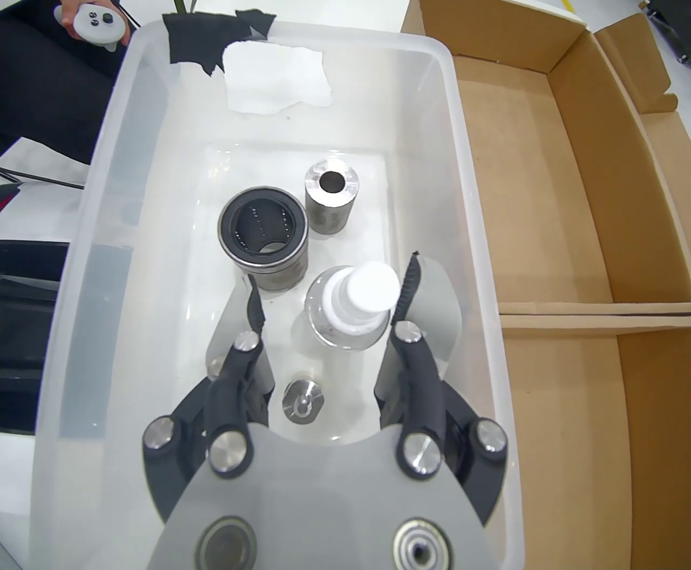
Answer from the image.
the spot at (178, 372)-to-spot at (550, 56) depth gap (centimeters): 9
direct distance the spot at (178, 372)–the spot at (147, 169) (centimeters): 14
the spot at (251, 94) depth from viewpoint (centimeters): 19
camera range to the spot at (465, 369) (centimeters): 13
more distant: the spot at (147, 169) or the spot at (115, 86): spot at (147, 169)
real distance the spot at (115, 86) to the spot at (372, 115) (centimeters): 17
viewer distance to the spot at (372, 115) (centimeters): 21
